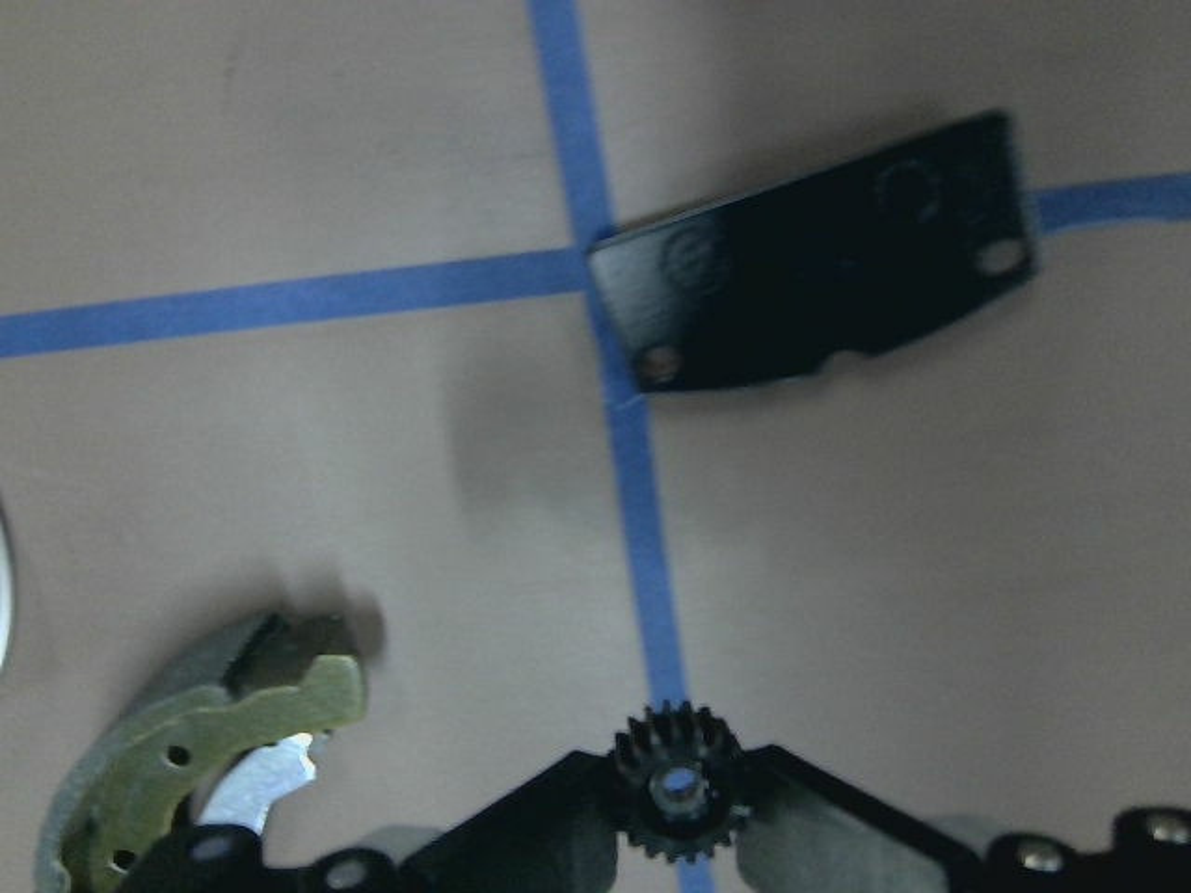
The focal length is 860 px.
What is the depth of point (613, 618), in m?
0.221
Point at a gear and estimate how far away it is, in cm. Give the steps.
Position in the image: (676, 758)
Endpoints: (617, 787), (740, 775)
Span in pixels = sqrt((740 - 617)**2 + (787 - 775)**2) = 124 px
True span ~ 1.9 cm
Depth = focal length * true span / span in pixels = 860 * 1.9 / 124 = 13.2 cm
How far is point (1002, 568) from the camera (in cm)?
21.1
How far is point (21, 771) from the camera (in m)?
0.248
